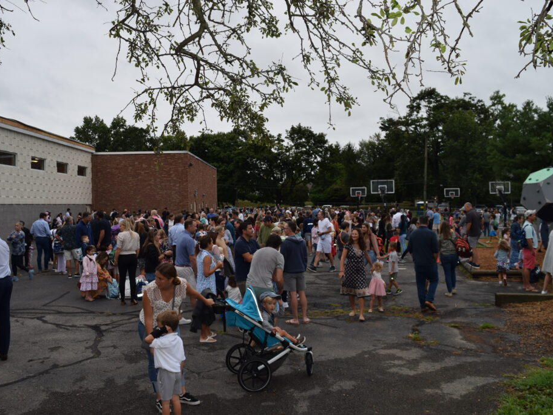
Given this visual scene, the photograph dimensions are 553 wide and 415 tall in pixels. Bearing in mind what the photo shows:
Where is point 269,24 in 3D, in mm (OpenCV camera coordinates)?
(-135, -3314, 8320)

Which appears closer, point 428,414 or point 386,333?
point 428,414

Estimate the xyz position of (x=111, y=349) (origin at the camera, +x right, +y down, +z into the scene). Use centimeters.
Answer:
(-250, 215, 690)

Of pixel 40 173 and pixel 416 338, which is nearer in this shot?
pixel 416 338

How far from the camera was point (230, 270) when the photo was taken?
8.11 meters

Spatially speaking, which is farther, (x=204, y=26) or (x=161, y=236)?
(x=161, y=236)

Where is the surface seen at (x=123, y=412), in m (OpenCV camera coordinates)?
(-1.61, 2.16, 4.80)

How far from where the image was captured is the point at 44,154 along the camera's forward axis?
85.9 ft

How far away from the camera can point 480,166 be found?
201 ft

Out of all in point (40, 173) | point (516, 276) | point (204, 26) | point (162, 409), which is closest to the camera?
point (162, 409)

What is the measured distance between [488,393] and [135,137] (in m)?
78.7

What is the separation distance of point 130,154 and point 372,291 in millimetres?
27783

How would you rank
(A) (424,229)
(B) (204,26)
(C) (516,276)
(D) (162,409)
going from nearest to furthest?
(D) (162,409) < (B) (204,26) < (A) (424,229) < (C) (516,276)

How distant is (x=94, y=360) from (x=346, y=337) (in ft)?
12.7

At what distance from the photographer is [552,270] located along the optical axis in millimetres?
9731

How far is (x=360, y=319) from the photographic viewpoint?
847cm

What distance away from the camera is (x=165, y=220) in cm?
2201

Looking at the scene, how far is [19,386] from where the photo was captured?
548 cm

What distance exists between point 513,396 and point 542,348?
2160mm

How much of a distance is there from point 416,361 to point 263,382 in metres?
2.29

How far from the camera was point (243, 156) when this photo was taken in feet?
202

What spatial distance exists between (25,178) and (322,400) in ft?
77.4

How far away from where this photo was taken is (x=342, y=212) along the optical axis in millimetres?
29200
